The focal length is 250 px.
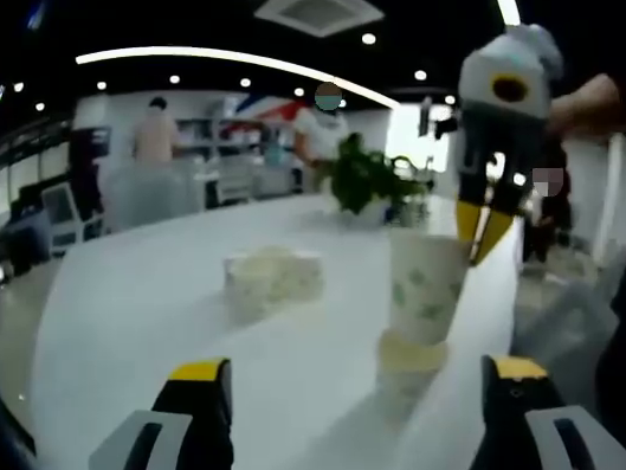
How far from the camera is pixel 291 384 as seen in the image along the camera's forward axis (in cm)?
26.7

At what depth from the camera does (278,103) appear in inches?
203.90

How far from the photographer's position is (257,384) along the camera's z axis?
264 millimetres

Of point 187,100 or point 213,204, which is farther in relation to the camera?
point 187,100

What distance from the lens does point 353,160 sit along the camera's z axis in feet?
2.692

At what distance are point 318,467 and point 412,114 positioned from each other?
19.010 feet

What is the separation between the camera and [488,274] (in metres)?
0.548

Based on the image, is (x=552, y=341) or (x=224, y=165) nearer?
(x=552, y=341)

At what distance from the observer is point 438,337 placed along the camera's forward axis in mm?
176

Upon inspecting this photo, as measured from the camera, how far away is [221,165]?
9.057 feet

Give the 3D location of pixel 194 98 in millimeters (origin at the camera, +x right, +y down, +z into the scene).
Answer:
(-2458, -2718, 4121)

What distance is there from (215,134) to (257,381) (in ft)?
17.139

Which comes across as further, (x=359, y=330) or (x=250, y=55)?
(x=250, y=55)

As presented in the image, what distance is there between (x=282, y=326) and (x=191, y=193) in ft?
3.087

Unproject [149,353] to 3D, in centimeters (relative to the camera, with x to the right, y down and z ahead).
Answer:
(-25.3, 16.6, 28.8)

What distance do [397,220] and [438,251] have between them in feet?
2.510

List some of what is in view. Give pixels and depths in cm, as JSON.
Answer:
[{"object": "green plant", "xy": [366, 178], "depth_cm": 79.2}, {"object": "paper cup", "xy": [426, 284], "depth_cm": 16.4}, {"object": "white table", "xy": [147, 317], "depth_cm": 36.6}, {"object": "pale tissue box", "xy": [273, 282], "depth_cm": 42.2}]

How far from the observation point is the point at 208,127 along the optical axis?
447.1 cm
